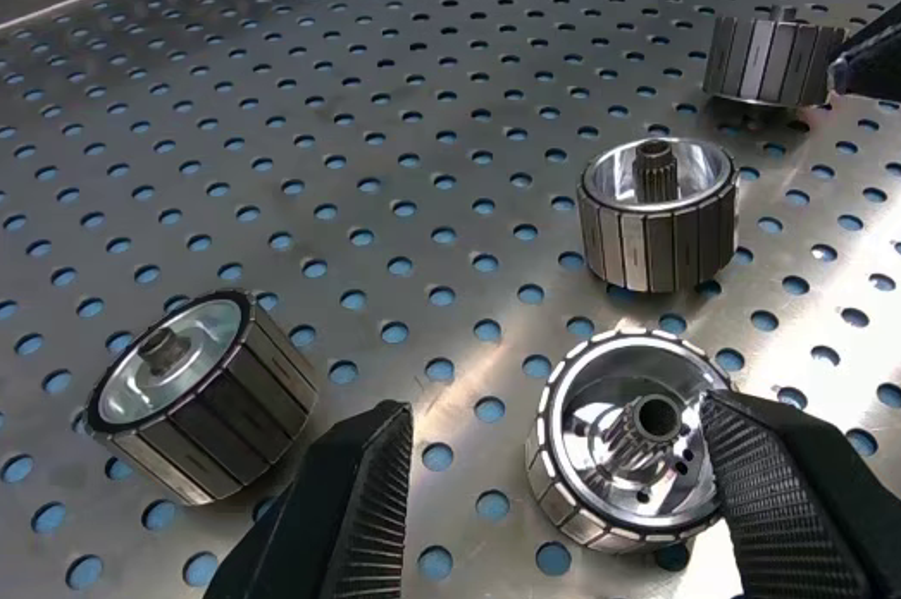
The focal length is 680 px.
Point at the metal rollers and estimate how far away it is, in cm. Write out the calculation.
Pixel: (629, 443)
Edge pixels: (617, 550), (635, 327)
Size in the image = √((635 − 617)² + (550 − 327)²) = 224 px
True size ≈ 4.4 cm
Distance from the camera = focal length × true size ÷ size in the image = 680 × 4.4 ÷ 224 = 13.4 cm
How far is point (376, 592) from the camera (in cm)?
7.9
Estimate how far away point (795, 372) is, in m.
0.163
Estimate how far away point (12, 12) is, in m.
0.285
